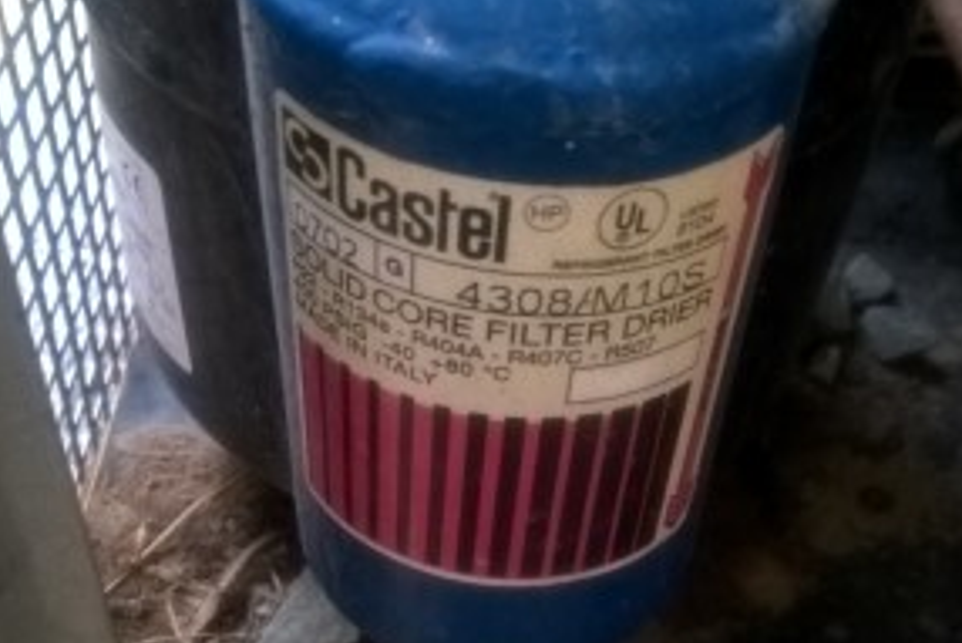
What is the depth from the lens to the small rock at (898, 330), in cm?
45.6
